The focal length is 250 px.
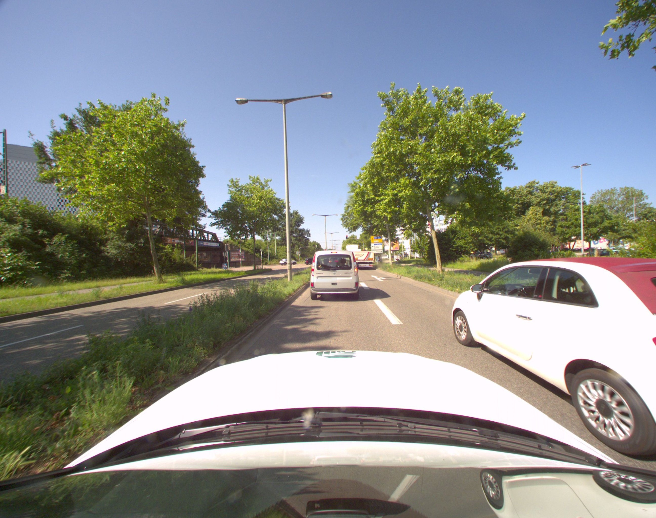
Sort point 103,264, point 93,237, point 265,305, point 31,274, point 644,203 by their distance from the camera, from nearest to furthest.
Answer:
point 265,305 < point 31,274 < point 103,264 < point 93,237 < point 644,203

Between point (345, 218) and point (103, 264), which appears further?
point (345, 218)

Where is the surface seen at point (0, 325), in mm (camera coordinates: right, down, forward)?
(-9068, 1839, 6704)

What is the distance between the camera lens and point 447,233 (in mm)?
30775

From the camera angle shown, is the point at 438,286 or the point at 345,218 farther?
the point at 345,218

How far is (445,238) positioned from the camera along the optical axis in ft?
106

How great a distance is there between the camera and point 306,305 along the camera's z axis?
308 inches

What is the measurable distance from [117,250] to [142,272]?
3576mm

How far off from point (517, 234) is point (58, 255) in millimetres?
38589

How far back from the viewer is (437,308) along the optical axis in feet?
23.3

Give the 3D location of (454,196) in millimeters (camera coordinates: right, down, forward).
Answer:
(6602, -3244, 13283)

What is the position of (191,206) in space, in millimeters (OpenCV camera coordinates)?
(-9889, -3549, 17252)

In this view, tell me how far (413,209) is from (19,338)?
19.4 meters

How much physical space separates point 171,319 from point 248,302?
151 centimetres

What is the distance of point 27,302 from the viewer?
925cm

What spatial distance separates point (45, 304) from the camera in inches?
344

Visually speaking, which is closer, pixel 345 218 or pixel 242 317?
pixel 242 317

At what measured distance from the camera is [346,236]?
50.1m

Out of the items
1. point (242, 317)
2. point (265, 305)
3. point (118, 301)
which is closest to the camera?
point (242, 317)

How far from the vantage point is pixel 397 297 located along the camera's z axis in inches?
370

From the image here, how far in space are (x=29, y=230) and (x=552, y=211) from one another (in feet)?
371

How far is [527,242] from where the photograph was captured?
18514mm

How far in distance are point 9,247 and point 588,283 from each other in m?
30.0
